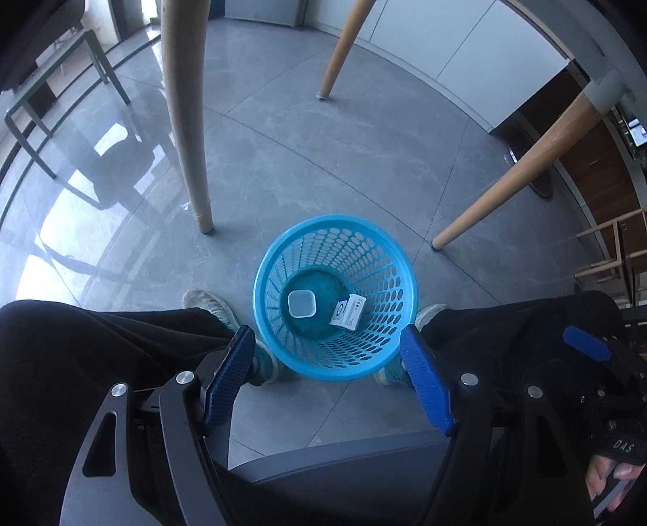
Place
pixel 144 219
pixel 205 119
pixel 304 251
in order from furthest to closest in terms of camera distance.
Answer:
pixel 205 119, pixel 144 219, pixel 304 251

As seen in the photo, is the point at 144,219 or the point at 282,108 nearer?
the point at 144,219

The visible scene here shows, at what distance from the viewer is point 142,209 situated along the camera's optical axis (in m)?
0.570

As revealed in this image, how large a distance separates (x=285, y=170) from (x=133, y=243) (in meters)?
0.499

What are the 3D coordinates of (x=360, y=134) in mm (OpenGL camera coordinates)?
(116, 461, -773)

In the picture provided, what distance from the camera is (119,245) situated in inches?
21.05

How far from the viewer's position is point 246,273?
60.4cm

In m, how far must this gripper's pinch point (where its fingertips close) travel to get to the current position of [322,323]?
0.497

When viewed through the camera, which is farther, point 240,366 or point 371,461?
point 371,461

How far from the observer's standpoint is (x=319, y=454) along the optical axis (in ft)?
0.560

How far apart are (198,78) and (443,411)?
13.11 inches

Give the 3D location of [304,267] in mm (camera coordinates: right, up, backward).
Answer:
(-56, -1, -617)

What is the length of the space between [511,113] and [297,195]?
44.19 inches

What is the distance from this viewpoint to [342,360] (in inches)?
16.75

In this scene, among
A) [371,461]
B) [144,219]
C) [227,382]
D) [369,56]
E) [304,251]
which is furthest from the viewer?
[369,56]

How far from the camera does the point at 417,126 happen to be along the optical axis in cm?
84.8

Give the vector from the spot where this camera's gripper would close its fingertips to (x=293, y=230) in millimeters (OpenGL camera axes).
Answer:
(-53, 93, -254)

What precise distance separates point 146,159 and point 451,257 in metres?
1.064

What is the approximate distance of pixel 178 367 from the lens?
0.219 metres

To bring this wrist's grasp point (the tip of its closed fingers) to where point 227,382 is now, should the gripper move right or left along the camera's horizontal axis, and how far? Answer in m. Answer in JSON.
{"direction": "left", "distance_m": 0.037}

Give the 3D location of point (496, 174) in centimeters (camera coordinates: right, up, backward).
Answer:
(79.8, 43.7, -91.2)

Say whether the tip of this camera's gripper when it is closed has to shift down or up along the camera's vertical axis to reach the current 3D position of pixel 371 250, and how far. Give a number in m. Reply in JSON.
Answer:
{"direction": "up", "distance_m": 0.067}

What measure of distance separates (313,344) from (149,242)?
0.527 m

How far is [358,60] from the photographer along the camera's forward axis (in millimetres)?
890

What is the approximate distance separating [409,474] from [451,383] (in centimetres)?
16.7

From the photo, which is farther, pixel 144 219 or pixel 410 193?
pixel 410 193

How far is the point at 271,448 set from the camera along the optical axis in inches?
20.36
